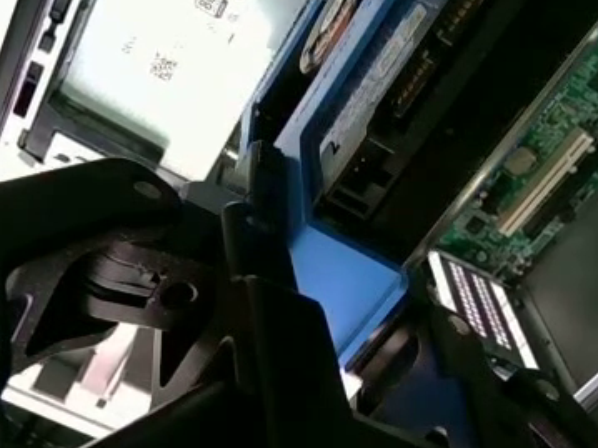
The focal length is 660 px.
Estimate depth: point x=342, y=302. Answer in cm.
About 13.7 cm
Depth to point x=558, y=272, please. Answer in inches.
About 18.0 in
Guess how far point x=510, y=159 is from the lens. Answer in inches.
About 17.6 in
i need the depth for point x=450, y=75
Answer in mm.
About 126 mm
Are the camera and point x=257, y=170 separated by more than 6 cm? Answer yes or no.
Yes
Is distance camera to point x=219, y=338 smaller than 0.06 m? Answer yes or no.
No
